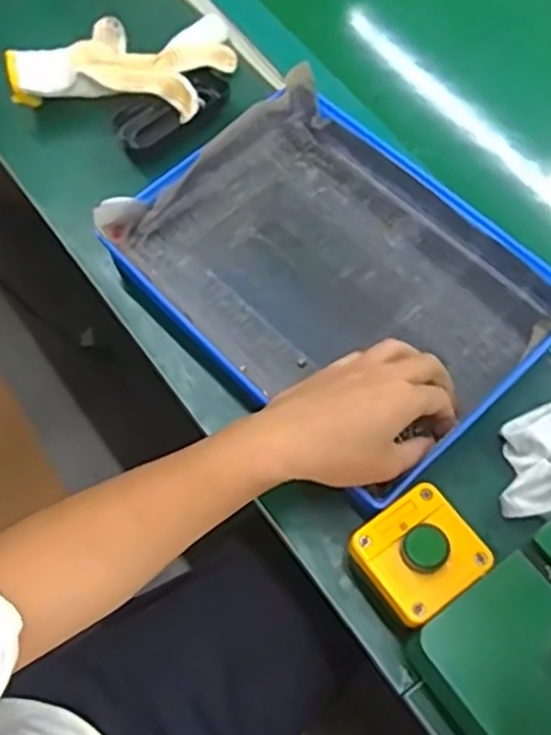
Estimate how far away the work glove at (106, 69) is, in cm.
68.7
